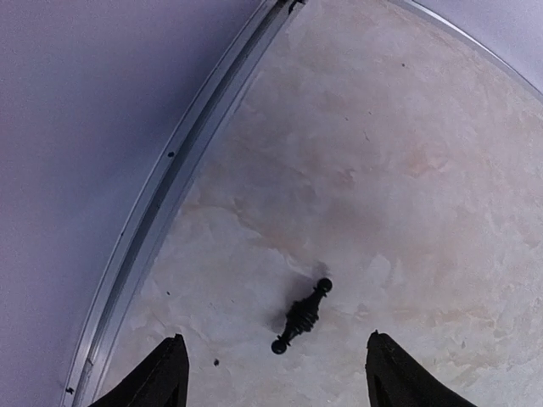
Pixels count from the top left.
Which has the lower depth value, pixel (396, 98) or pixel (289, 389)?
pixel (289, 389)
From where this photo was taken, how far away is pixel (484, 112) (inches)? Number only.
7.0
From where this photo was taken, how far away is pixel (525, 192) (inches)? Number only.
6.6
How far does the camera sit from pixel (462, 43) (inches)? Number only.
7.3
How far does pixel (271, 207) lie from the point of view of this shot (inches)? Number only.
6.5
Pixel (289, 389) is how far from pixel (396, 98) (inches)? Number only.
7.6
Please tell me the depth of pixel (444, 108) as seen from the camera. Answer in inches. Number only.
7.0
